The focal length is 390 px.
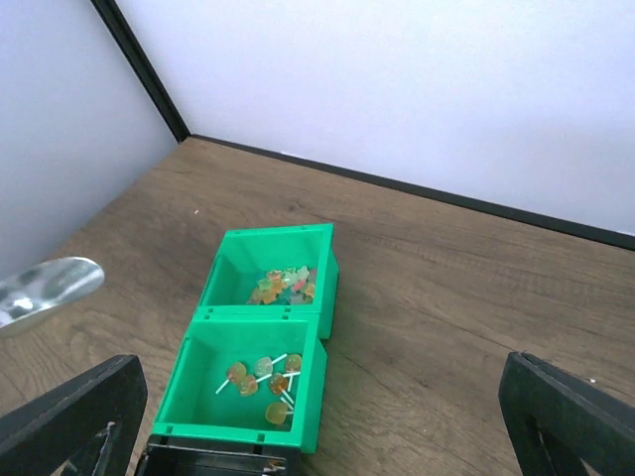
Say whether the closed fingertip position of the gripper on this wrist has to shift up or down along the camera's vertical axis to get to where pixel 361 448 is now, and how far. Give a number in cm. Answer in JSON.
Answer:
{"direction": "down", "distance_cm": 16.6}

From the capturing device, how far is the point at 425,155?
1.782ft

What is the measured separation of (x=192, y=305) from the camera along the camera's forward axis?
0.534m

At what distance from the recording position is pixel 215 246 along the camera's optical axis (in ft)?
1.976

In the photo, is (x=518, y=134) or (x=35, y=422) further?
(x=518, y=134)

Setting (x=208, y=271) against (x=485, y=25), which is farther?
(x=208, y=271)

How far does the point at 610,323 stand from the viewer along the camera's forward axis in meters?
0.379

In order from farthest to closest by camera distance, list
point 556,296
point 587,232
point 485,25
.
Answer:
point 587,232 > point 556,296 > point 485,25

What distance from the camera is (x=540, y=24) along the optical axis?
1.156ft

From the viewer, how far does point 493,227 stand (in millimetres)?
492

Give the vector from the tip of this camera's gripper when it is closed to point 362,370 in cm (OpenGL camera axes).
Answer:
(4.9, -10.8, -31.9)

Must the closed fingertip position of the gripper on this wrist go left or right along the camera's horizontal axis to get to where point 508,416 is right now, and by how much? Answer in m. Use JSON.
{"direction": "right", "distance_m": 0.044}

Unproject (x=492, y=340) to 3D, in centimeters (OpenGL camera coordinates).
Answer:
(18.4, -10.7, -39.9)

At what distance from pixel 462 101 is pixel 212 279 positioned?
0.375 metres

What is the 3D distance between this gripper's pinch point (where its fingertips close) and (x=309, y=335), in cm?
27.8

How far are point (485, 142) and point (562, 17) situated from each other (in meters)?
0.156

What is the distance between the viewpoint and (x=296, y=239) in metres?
0.479

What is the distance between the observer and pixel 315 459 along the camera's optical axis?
368 mm

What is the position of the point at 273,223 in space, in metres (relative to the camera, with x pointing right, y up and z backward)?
(-0.066, 0.022, -0.603)

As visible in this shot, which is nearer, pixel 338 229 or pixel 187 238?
pixel 338 229

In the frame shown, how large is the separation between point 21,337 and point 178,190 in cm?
33.8

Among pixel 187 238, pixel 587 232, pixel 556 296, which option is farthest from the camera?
pixel 187 238

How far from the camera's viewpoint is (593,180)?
430mm

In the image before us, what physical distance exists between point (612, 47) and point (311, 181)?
0.417 m

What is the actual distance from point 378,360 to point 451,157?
287 mm

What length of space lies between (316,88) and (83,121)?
0.481m

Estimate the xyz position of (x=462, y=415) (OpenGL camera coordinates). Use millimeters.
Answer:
(138, -166, -361)
